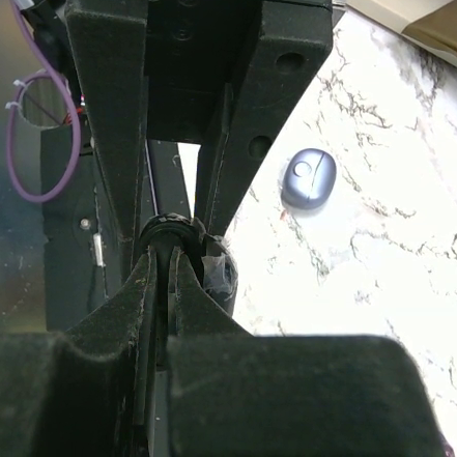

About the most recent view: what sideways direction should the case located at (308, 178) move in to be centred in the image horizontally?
left

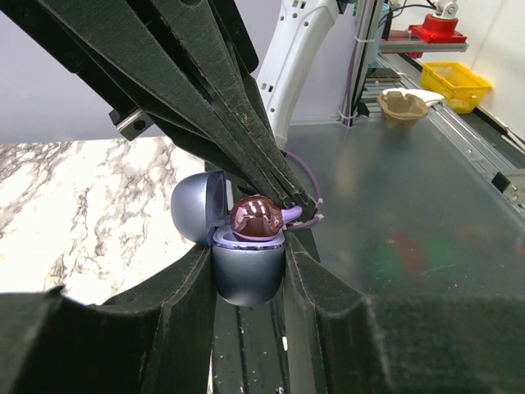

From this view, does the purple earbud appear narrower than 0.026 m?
yes

